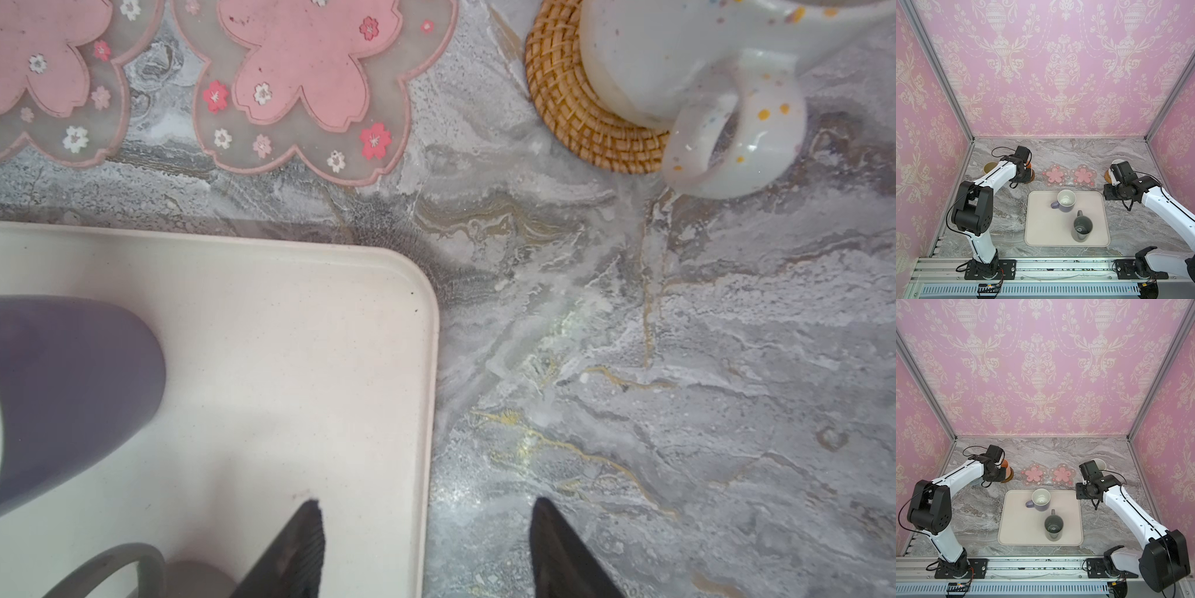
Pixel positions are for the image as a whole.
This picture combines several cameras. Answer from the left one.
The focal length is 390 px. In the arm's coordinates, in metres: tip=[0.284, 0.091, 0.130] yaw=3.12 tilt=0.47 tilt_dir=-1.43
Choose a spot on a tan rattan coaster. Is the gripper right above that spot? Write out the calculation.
Tan rattan coaster: pixel (570, 101)
Spot straight below the gripper: (436, 401)
Error right in the picture: about 0.067 m
Error up in the picture: about 0.141 m
Picture right, in the arm's axes = (cos(yaw), sin(yaw)) = (cos(3.12), sin(3.12)) = (-1.000, 0.022)
Picture up, in the arm's axes = (-sin(yaw), cos(yaw)) = (-0.022, -1.000)
Move = error right * picture right + error up * picture up = 0.067 * (-1.000, 0.022) + 0.141 * (-0.022, -1.000) = (-0.070, -0.140) m
Target = tip + move = (0.284, 0.091) + (-0.070, -0.140) = (0.214, -0.049) m
Distance to move = sqrt((-0.070)^2 + (-0.140)^2) = 0.157 m
Lined up (within 0.02 m)? 0.157 >= 0.02, so no
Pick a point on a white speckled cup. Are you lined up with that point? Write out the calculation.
White speckled cup: pixel (678, 36)
Spot straight below the gripper: (436, 401)
Error right in the picture: about 0.079 m
Error up in the picture: about 0.127 m
Picture right, in the arm's axes = (cos(yaw), sin(yaw)) = (cos(3.12), sin(3.12)) = (-1.000, 0.022)
Picture up, in the arm's axes = (-sin(yaw), cos(yaw)) = (-0.022, -1.000)
Move = error right * picture right + error up * picture up = 0.079 * (-1.000, 0.022) + 0.127 * (-0.022, -1.000) = (-0.082, -0.125) m
Target = tip + move = (0.284, 0.091) + (-0.082, -0.125) = (0.202, -0.034) m
Distance to move = sqrt((-0.082)^2 + (-0.125)^2) = 0.149 m
Lined up (within 0.02 m)? 0.149 >= 0.02, so no
